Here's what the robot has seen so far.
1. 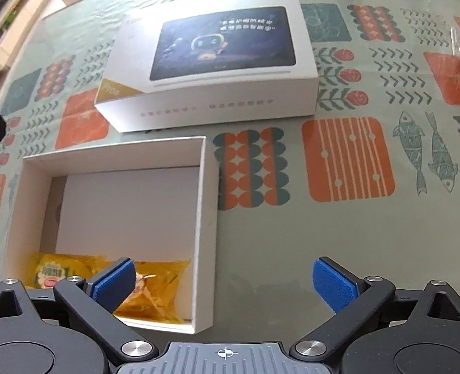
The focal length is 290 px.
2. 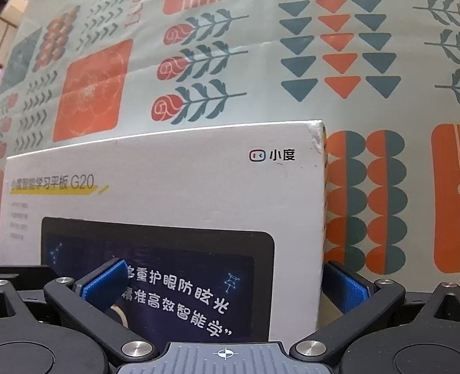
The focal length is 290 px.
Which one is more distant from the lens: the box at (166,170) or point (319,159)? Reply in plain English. the box at (166,170)
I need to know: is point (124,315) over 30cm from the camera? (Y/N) N
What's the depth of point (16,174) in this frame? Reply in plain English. About 17.6cm.
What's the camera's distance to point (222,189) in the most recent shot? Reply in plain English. It's about 11.7cm away.
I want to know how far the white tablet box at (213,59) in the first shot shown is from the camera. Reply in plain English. It's 29.6cm away.
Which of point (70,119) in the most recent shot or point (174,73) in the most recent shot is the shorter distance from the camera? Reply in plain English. Point (174,73) in the most recent shot is closer to the camera.
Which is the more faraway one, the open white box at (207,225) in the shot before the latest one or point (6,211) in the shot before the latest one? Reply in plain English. Point (6,211) in the shot before the latest one is the farther one.
